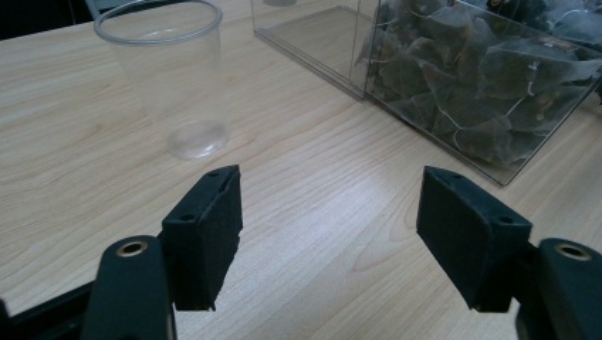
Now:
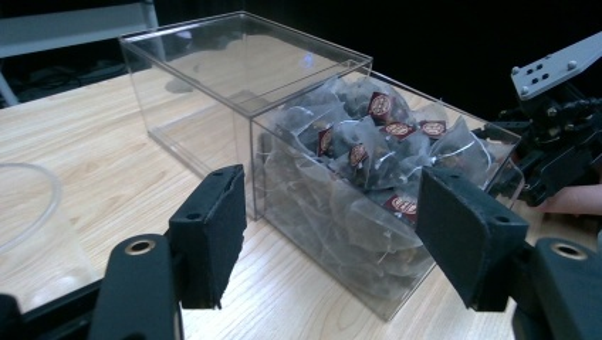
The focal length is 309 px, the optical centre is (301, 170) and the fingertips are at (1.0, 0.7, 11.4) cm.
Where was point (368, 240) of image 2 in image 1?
[502, 85]
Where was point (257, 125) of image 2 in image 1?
out of view
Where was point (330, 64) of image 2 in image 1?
out of view
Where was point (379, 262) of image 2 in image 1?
[508, 114]
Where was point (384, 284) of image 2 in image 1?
[505, 145]
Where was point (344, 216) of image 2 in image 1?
[477, 63]
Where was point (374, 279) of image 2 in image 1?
[497, 138]
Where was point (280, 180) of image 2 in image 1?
[401, 45]
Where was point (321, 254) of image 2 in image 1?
[434, 124]
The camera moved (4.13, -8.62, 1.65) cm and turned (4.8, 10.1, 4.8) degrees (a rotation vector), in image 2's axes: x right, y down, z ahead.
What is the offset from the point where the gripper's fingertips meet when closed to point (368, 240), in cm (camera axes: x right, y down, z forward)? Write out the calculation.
Match in image 1: (502, 85)
Lens distortion: small
With the camera's turn undone = (502, 85) rotated by (-4.8, -10.1, -4.8) degrees = (423, 106)
Disparity in y = 106 - 240 = -134 px
Pixels from centre = 106 - 170 = -64 px
Depth = (focal length × move down - pixels from centre × move ahead) / disparity = (309 × (-8.62) - (-64) × 1.65) / (-134) = (-2663.58 - (-105.6)) / (-134) = -2557.98 / (-134) = 19.1 cm
Right of the camera = (x - centre x) × depth / focal length = (368 - 301) × 19.1 / 309 = 4.1 cm
Down from the camera = (y - centre y) × depth / focal length = (240 - 170) × 19.1 / 309 = 4.3 cm
Offset = (right, down, depth) - fingertips = (4.1, 4.3, 19.1) - (1.0, 0.7, 11.4) = (3.1, 3.6, 7.7) cm
Would closing now pinch that exact spot? no
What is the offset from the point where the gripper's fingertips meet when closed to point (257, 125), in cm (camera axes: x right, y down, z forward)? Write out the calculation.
Match in image 1: out of view, so can't triangulate
Depth ≈ 20.9 cm
Right of the camera = (x - centre x) × depth / focal length = (257 - 301) × 20.9 / 309 = -3.0 cm
Down from the camera = (y - centre y) × depth / focal length = (125 - 170) × 20.9 / 309 = -3.0 cm
Offset = (right, down, depth) - fingertips = (-3.0, -3.0, 20.9) - (1.0, 0.7, 11.4) = (-4.0, -3.7, 9.5) cm
Would closing now pinch that exact spot? no
